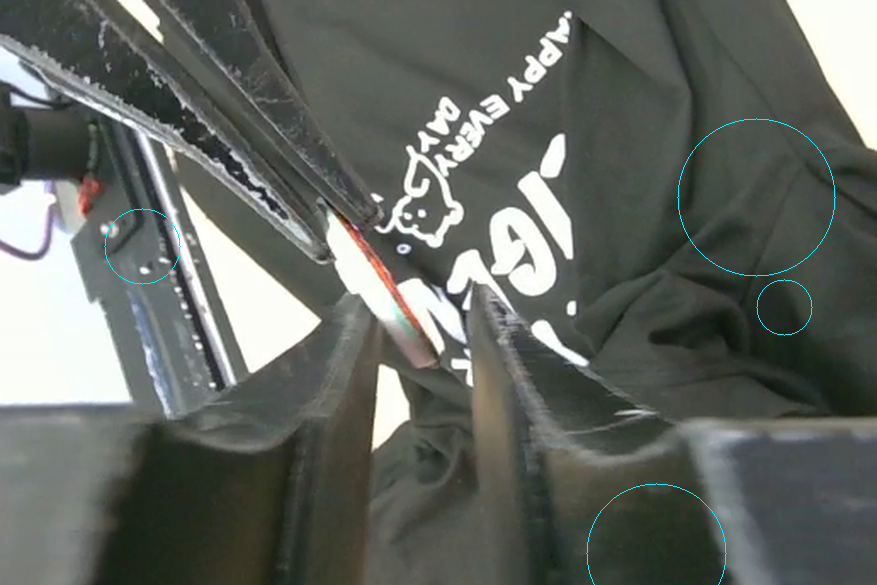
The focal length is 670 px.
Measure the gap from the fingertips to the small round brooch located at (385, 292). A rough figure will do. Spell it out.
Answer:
Two centimetres
